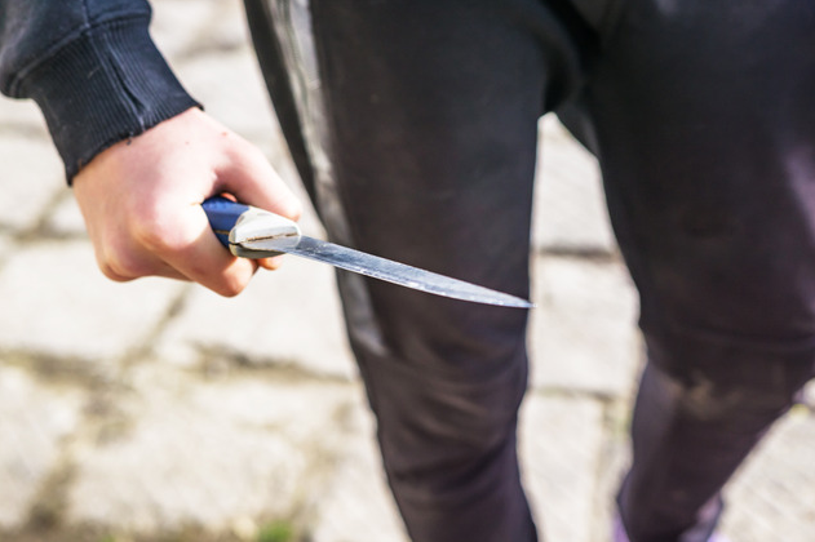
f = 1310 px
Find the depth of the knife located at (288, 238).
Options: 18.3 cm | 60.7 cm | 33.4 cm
60.7 cm
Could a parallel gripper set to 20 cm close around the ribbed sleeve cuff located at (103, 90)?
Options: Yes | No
Yes
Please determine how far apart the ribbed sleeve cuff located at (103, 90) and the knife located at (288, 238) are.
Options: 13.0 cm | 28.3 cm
13.0 cm
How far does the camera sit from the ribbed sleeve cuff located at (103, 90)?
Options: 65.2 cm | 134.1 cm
65.2 cm
